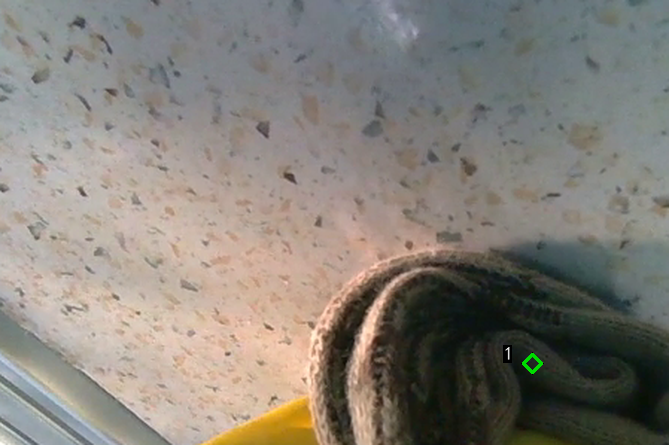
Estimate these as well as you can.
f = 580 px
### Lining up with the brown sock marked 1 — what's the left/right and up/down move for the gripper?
1.5 cm right; 1.8 cm up

